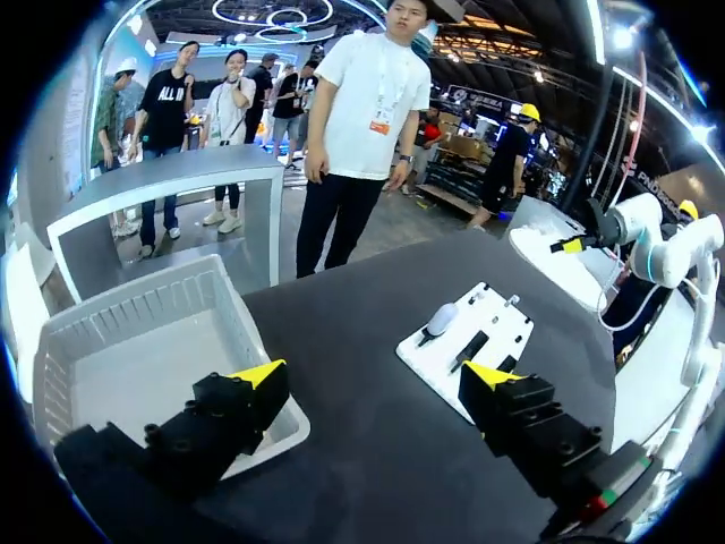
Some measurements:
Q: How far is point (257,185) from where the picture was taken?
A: 103 centimetres
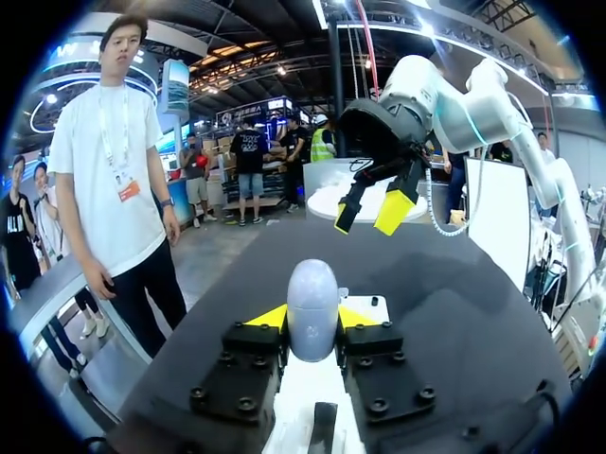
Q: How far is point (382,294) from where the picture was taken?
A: 32 centimetres
